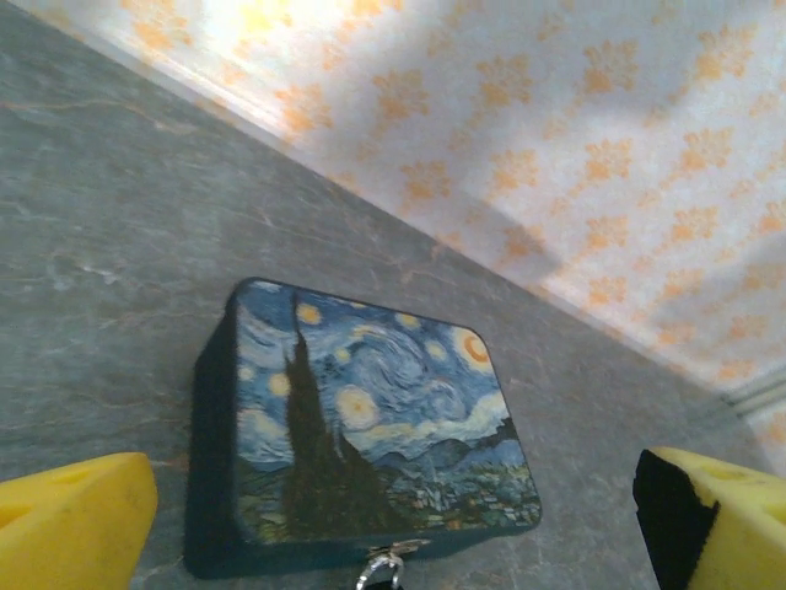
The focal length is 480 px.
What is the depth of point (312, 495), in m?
0.20
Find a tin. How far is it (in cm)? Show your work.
Pixel: (369, 417)
Opposite edges: (348, 299), (364, 562)
Apparent size = √((364 − 348)² + (562 − 299)²) = 263 px
True size ≈ 13.5 cm
Depth = focal length × true size / apparent size = 480 × 13.5 / 263 = 24.6 cm
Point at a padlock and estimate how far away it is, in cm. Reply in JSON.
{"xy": [381, 569], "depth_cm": 23.8}
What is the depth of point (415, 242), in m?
0.50
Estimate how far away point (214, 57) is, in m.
0.43
